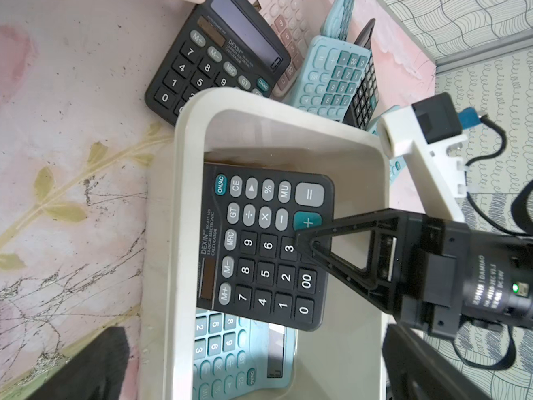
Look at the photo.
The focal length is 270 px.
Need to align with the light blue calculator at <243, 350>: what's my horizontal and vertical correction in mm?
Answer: 14 mm left, 202 mm down
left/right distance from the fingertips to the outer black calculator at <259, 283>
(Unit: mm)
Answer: 3 mm right
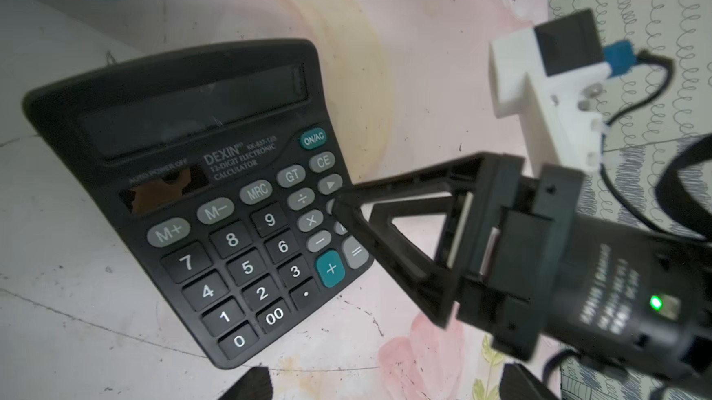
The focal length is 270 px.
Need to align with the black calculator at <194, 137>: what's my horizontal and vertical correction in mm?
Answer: 94 mm left, 63 mm up
